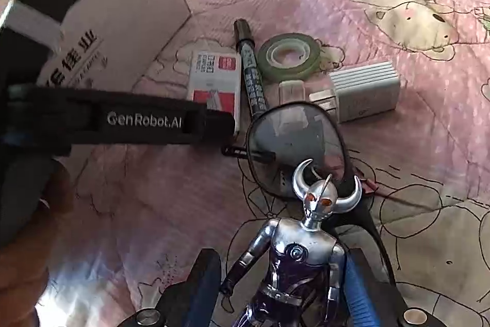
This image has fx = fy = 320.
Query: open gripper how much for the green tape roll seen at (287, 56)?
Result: 49 millimeters
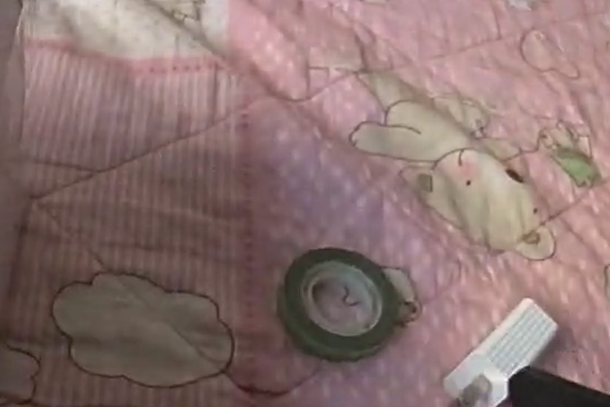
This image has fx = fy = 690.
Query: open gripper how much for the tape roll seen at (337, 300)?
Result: 50 millimeters
